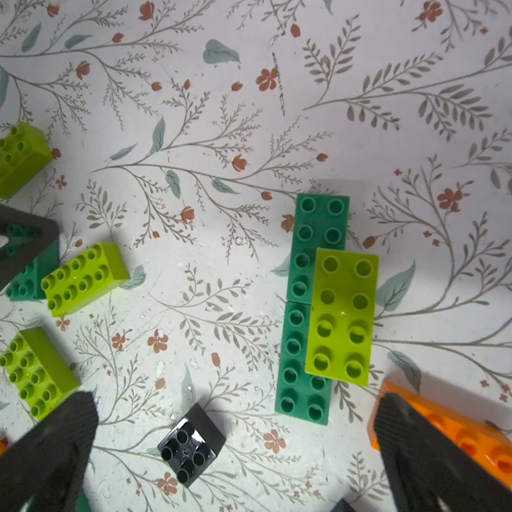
If I poke the left side of the orange brick at x=482, y=441, as seen in the image, does it move closer to the lime green lego brick at x=345, y=270?
No.
Which side edge of the image does the orange brick at x=482, y=441 fail to be nearer to than the lime green lego brick at x=345, y=270, left or right?
Left.
